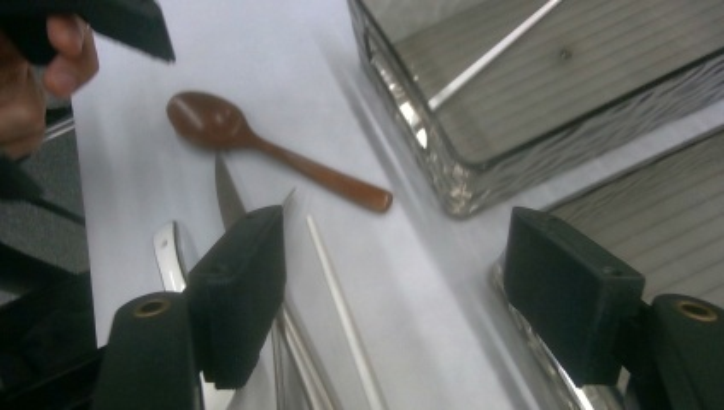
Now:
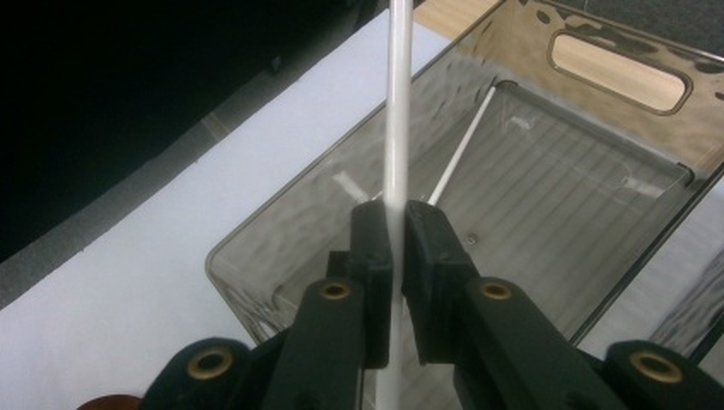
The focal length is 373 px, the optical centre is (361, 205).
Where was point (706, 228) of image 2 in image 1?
out of view
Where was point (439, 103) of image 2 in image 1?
out of view
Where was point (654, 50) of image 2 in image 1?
out of view
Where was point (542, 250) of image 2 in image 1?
[628, 79]
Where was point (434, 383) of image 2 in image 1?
[492, 152]
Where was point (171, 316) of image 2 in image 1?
[266, 55]
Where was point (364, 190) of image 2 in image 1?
out of view
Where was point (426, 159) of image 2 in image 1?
out of view
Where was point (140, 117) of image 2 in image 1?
out of view
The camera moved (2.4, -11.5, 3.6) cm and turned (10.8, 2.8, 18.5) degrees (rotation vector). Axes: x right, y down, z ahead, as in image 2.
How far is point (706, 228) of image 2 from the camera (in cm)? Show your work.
Match in image 1: out of view, so can't triangulate
Depth by eye ~ 21.8 cm
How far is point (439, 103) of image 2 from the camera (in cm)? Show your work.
Match in image 1: out of view, so can't triangulate
Depth by eye ~ 26.6 cm
